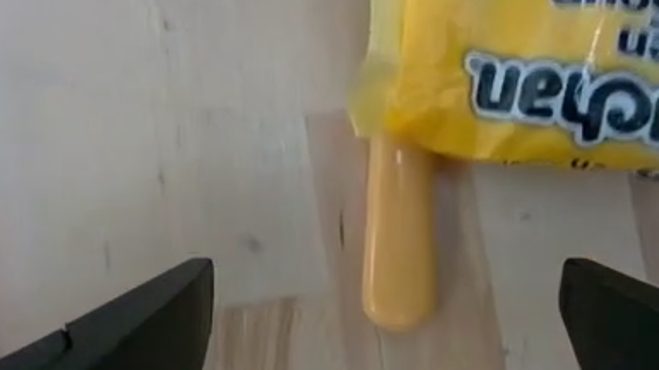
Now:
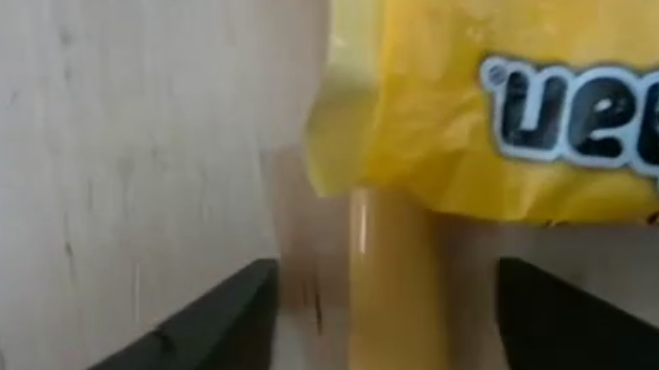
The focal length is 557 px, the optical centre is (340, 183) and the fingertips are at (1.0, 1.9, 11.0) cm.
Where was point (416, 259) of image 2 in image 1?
[415, 190]
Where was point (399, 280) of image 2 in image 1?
[402, 203]
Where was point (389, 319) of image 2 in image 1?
[395, 226]
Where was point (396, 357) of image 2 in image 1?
[397, 260]
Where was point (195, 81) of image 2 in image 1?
[260, 61]
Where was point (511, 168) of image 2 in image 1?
[481, 123]
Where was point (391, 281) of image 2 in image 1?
[398, 197]
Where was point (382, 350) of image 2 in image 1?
[388, 250]
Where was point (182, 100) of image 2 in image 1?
[249, 75]
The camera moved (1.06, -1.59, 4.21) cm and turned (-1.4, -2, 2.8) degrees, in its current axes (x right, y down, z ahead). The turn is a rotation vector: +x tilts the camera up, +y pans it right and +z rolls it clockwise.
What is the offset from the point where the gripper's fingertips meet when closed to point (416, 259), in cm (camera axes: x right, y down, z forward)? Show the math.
In image 1: (415, 190)
Lens distortion: small
Corrected for the turn = (415, 190) rotated by (1.4, 2, -2.8) degrees = (435, 172)
Parallax in y = 172 - 259 = -87 px
Pixels from centre = 172 - 183 = -11 px
Depth = (focal length × move down - pixels from centre × move ahead) / parallax = (557 × (-1.59) - (-11) × 4.21) / (-87) = (-885.63 - (-46.31)) / (-87) = -839.32 / (-87) = 9.6 cm
Right of the camera = (x - centre x) × depth / focal length = (416 - 340) × 9.6 / 557 = 1.3 cm
Down from the camera = (y - centre y) × depth / focal length = (259 - 183) × 9.6 / 557 = 1.3 cm
Offset = (right, down, depth) - fingertips = (1.3, 1.3, 9.6) - (1.0, 1.9, 11.0) = (0.3, -0.6, -1.4) cm
Between the fingers? yes
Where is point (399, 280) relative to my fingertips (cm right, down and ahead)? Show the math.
In image 1: (402, 203)
Lens distortion: small
Corrected for the turn = (402, 203) rotated by (1.4, 2, -2.8) degrees = (422, 186)
Parallax in y = 186 - 280 = -94 px
Pixels from centre = 186 - 183 = 3 px
Depth = (focal length × move down - pixels from centre × move ahead) / parallax = (557 × (-1.59) - 3 × 4.21) / (-94) = (-885.63 - 12.63) / (-94) = -898.26 / (-94) = 9.6 cm
Right of the camera = (x - centre x) × depth / focal length = (399 - 340) × 9.6 / 557 = 1.0 cm
Down from the camera = (y - centre y) × depth / focal length = (280 - 183) × 9.6 / 557 = 1.7 cm
Offset = (right, down, depth) - fingertips = (1.0, 1.7, 9.6) - (1.0, 1.9, 11.0) = (0.0, -0.2, -1.4) cm
Between the fingers? yes
